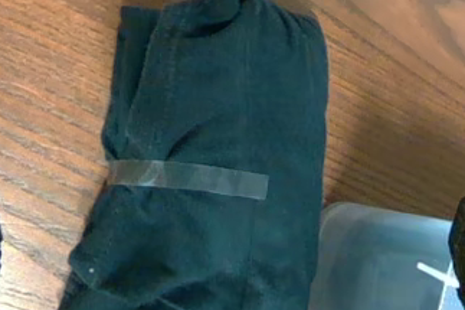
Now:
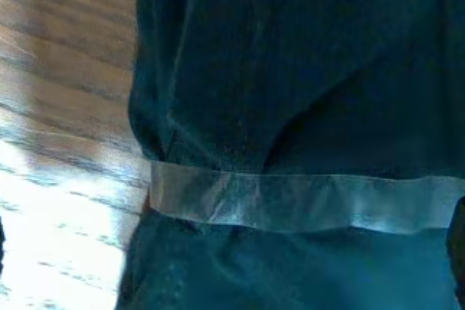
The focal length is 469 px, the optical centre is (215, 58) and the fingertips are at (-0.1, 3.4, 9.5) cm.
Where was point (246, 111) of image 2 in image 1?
[160, 136]
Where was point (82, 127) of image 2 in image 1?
[72, 146]
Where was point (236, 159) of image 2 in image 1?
[154, 154]
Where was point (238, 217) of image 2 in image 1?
[152, 182]
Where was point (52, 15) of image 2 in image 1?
[66, 85]
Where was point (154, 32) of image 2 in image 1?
[120, 97]
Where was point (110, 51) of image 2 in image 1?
[93, 106]
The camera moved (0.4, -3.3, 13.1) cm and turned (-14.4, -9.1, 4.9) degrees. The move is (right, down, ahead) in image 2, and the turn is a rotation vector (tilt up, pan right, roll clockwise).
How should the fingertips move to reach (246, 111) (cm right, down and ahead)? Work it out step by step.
Match in image 1: (160, 136)
Lens distortion: small
Corrected for the turn = (160, 136) rotated by (14.4, 9.1, -4.9) degrees = (237, 18)
Parallax in y = 18 - 111 = -93 px
Pixels from centre = 18 - 58 = -40 px
Depth = (focal length · move down - pixels from centre · move ahead) / parallax = (469 · (-3.3) - (-40) · 13.1) / (-93) = (-1547.7 - (-524)) / (-93) = -1023.7 / (-93) = 11.0 cm
Right of the camera = (x - centre x) · depth / focal length = (246 - 215) · 11.0 / 469 = 0.7 cm
Down from the camera = (y - centre y) · depth / focal length = (111 - 58) · 11.0 / 469 = 1.2 cm
From the fingertips = (right, down, depth) - fingertips = (0.7, 1.2, 11.0) - (-0.1, 3.4, 9.5) = (0.8, -2.2, 1.5) cm
Between the fingers? no
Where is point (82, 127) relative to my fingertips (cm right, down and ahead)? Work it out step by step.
Match in image 1: (72, 146)
Lens distortion: small
Corrected for the turn = (72, 146) rotated by (14.4, 9.1, -4.9) degrees = (155, 34)
Parallax in y = 34 - 127 = -93 px
Pixels from centre = 34 - 58 = -24 px
Depth = (focal length · move down - pixels from centre · move ahead) / parallax = (469 · (-3.3) - (-24) · 13.1) / (-93) = (-1547.7 - (-314.4)) / (-93) = -1233.3 / (-93) = 13.3 cm
Right of the camera = (x - centre x) · depth / focal length = (82 - 215) · 13.3 / 469 = -3.8 cm
Down from the camera = (y - centre y) · depth / focal length = (127 - 58) · 13.3 / 469 = 2.0 cm
From the fingertips = (right, down, depth) - fingertips = (-3.8, 2.0, 13.3) - (-0.1, 3.4, 9.5) = (-3.7, -1.4, 3.8) cm
Between the fingers? no
